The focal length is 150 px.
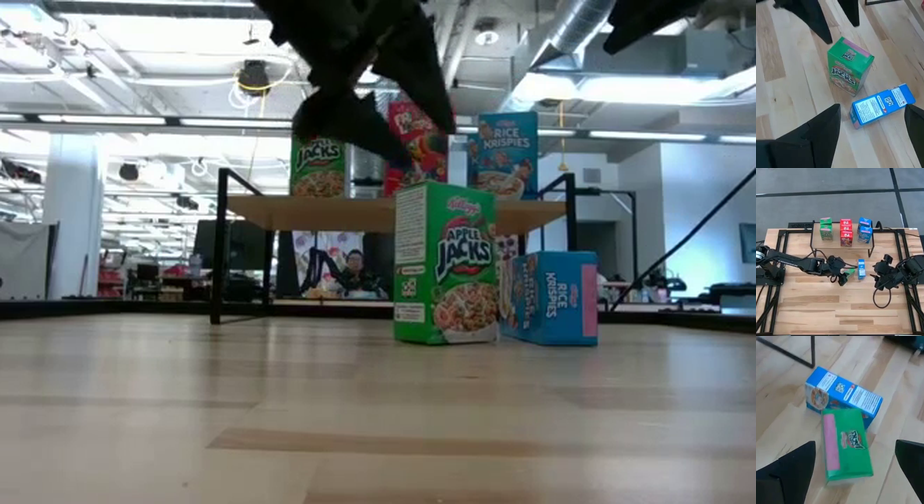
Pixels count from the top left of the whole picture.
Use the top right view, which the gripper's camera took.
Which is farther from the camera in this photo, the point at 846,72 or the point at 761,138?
the point at 761,138

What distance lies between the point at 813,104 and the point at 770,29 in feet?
0.804

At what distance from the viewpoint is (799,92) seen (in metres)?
0.361

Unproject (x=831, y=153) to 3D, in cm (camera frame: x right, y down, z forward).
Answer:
(-0.5, 3.8, 8.3)

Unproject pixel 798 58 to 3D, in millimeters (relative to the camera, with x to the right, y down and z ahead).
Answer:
(-104, -64, 396)

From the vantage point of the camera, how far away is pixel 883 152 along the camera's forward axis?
1.013 feet

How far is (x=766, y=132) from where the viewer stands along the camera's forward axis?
327 mm

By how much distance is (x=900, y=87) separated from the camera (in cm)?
28.9

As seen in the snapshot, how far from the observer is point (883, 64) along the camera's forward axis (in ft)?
1.295

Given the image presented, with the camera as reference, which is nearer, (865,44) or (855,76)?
(855,76)

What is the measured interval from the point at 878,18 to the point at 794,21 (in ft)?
0.818

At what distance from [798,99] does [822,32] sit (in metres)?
0.196

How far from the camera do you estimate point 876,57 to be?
1.317 ft

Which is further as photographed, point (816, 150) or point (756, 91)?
point (756, 91)

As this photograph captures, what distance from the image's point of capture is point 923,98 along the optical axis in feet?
1.172

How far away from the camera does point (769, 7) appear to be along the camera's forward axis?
18.17 inches

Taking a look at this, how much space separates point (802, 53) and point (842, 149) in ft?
0.834
